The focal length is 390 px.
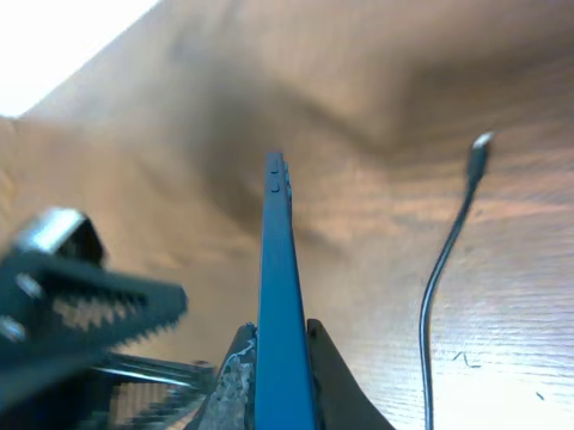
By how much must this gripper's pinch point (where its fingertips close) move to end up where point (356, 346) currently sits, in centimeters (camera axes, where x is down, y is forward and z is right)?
(6.6, 20.1, 5.7)

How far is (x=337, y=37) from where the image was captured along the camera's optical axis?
32.9 centimetres

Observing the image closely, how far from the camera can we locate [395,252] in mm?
286

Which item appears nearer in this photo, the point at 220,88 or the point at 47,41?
the point at 220,88

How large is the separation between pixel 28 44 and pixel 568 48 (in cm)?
67.7

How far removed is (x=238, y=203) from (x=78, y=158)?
34.5 centimetres

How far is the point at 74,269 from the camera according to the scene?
0.17 metres

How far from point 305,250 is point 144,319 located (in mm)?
191

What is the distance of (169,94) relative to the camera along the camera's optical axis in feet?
1.50

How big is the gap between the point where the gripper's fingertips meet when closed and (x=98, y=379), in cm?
16.9

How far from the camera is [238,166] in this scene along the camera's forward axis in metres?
0.38

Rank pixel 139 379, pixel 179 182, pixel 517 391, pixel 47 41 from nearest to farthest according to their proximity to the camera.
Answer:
pixel 139 379 < pixel 517 391 < pixel 179 182 < pixel 47 41

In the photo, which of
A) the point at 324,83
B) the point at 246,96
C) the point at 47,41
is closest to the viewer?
the point at 324,83

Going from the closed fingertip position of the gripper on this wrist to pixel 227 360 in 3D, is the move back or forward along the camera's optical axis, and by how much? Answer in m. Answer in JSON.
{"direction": "back", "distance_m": 0.020}

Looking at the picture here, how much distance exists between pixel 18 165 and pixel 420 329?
770 millimetres

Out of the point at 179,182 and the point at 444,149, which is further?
the point at 179,182

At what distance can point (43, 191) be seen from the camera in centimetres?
64.1

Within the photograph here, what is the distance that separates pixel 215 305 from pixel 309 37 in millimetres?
268

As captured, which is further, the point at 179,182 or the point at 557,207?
the point at 179,182

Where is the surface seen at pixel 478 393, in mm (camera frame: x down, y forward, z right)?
(112, 248, 120)

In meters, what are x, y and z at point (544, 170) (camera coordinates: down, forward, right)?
(-0.027, 0.238, 0.154)

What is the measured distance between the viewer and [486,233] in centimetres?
25.3

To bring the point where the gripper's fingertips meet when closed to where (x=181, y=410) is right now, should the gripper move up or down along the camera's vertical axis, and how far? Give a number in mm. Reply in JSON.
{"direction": "down", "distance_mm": 69}

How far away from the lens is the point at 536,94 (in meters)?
0.24

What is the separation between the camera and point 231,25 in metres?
0.41

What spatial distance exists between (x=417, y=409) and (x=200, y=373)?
0.15 metres

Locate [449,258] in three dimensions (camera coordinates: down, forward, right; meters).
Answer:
(0.029, 0.264, 0.108)
